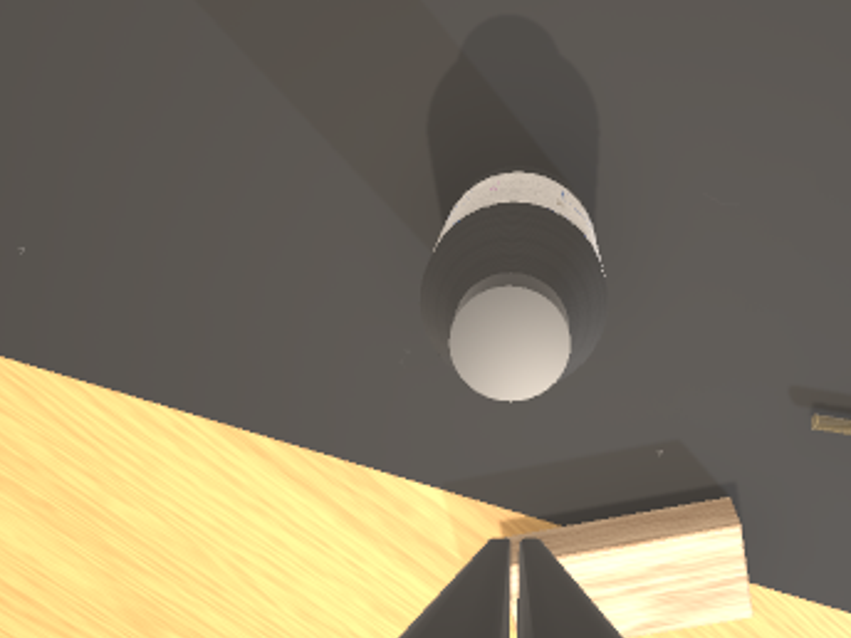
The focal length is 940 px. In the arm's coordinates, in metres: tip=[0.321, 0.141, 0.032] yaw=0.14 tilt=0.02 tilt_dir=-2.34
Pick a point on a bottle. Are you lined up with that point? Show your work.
Bottle: pixel (515, 285)
Spot straight below the gripper: (527, 315)
Error right in the image: about -0.003 m
Error up in the image: about 0.006 m
Image right, in the arm's axes = (cos(yaw), sin(yaw)) = (cos(0.14), sin(0.14)) = (0.990, 0.140)
Image up, in the arm's axes = (-sin(yaw), cos(yaw)) = (-0.140, 0.990)
Move = error right * image right + error up * image up = -0.003 * (0.990, 0.140) + 0.006 * (-0.140, 0.990) = (-0.004, 0.006) m
Goal = tip + move = (0.321, 0.141) + (-0.004, 0.006) = (0.317, 0.147) m
Length of the move = sqrt((-0.004)^2 + 0.006^2) = 0.007 m
Lined up (within 0.02 m)? 0.007 < 0.02, so yes
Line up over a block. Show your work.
Block: pixel (654, 567)
Spot straight below the gripper: (527, 315)
Error right in the image: about 0.053 m
Error up in the image: about -0.129 m
Image right, in the arm's axes = (cos(yaw), sin(yaw)) = (cos(0.14), sin(0.14)) = (0.990, 0.140)
Image up, in the arm's axes = (-sin(yaw), cos(yaw)) = (-0.140, 0.990)
Move = error right * image right + error up * image up = 0.053 * (0.990, 0.140) + (-0.129) * (-0.140, 0.990) = (0.071, -0.120) m
Goal = tip + move = (0.321, 0.141) + (0.071, -0.120) = (0.392, 0.021) m
Length of the move = sqrt(0.071^2 + (-0.120)^2) = 0.139 m
Lined up to begin with (within 0.02 m)? 0.139 >= 0.02, so no
